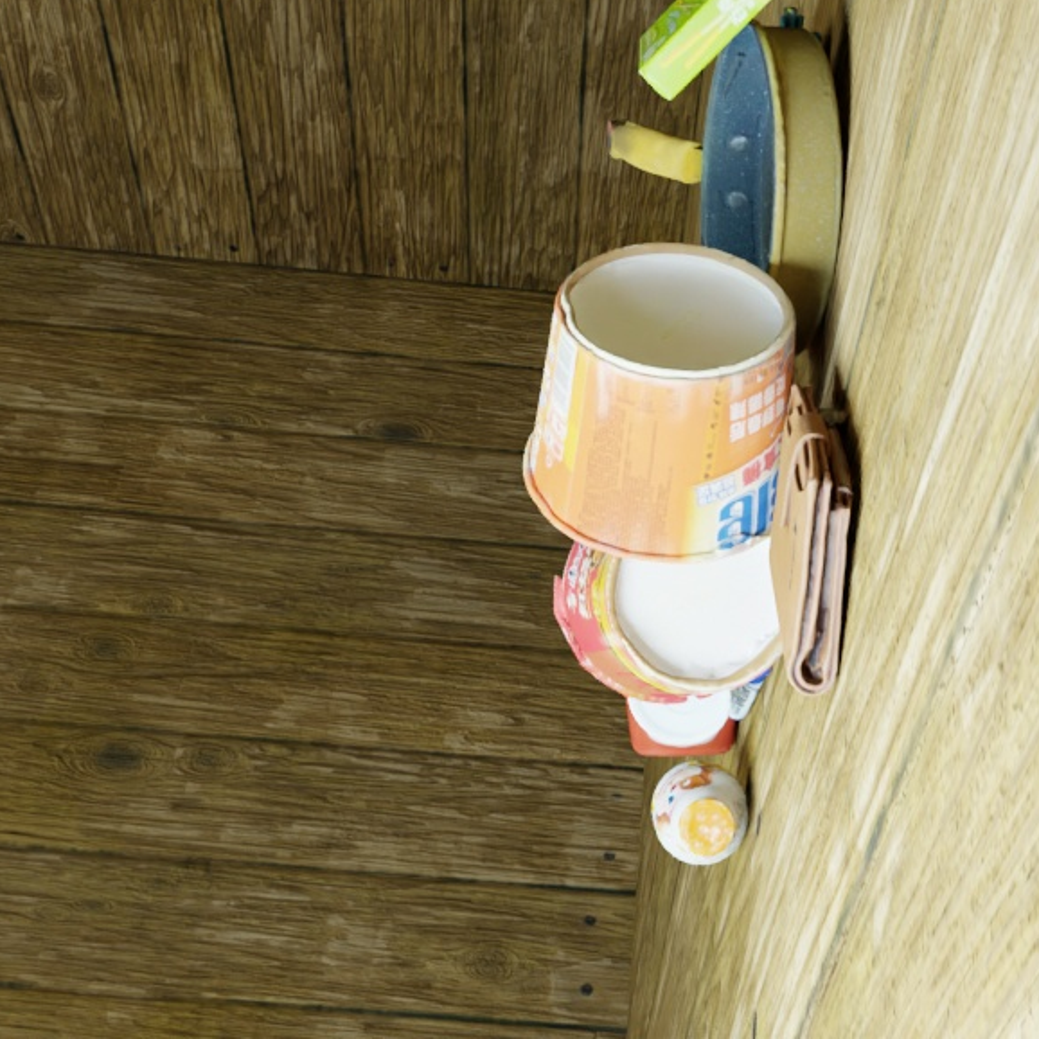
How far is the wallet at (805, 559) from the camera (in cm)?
77.9
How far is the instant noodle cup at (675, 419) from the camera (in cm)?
85.9
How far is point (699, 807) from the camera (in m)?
1.039
